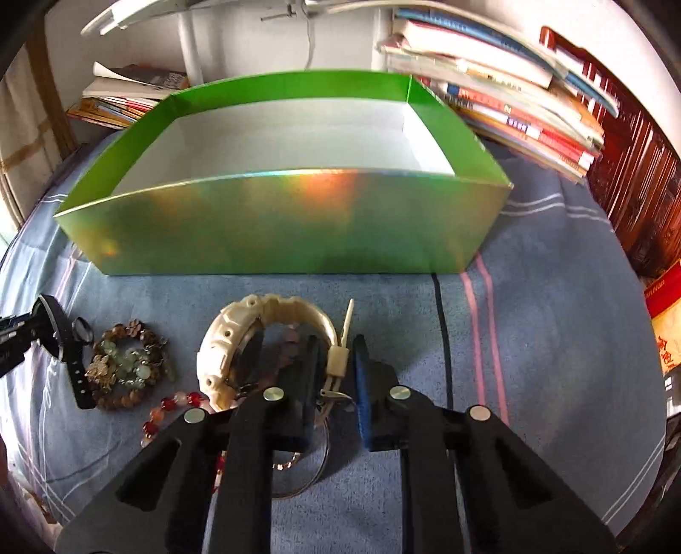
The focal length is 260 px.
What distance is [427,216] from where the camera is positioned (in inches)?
4.33

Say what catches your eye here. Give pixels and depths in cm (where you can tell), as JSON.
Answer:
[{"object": "thin metal ring", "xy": [315, 468]}, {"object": "white stand", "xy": [191, 43]}, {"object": "cream watch", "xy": [264, 307], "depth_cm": 11.2}, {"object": "green box", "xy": [280, 222], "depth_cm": 11.6}, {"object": "red carton", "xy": [664, 323]}]

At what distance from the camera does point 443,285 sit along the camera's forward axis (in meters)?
0.152

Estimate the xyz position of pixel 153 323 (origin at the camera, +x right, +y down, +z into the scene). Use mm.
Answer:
(-116, 30, 135)

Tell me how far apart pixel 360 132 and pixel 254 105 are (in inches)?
4.83

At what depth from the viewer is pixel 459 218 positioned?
4.41 inches

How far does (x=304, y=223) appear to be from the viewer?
0.381 feet

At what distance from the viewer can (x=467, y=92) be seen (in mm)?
202

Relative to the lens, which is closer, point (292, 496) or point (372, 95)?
point (292, 496)

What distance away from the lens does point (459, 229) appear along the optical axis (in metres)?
0.119

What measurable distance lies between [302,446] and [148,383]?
0.347 feet

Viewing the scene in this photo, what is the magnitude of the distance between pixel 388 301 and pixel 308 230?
62 mm

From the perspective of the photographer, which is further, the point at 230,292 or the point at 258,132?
the point at 258,132

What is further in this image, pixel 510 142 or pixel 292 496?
pixel 510 142

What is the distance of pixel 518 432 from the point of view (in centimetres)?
10.0

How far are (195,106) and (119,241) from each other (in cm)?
21.0

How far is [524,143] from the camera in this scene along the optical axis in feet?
0.786

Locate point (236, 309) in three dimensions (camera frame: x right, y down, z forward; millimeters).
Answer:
(-42, 14, 104)
